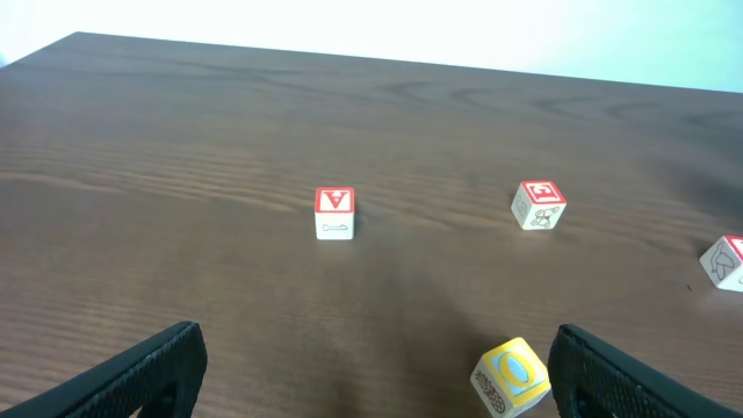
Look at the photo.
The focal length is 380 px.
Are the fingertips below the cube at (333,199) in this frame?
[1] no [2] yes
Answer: 2
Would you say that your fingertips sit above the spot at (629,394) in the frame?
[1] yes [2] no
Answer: 1
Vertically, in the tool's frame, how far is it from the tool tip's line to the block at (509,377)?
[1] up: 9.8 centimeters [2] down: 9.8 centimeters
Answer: 2
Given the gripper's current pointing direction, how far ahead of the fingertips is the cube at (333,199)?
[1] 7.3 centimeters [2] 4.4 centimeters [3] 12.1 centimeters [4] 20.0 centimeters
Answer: 4
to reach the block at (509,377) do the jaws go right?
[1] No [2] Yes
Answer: 2
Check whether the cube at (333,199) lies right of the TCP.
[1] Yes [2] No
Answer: 2
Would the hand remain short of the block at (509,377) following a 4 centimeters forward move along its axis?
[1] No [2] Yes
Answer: 2
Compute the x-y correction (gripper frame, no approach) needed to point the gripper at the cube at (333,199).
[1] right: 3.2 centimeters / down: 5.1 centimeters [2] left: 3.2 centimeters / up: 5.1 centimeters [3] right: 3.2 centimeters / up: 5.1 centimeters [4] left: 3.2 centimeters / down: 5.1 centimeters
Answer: 4
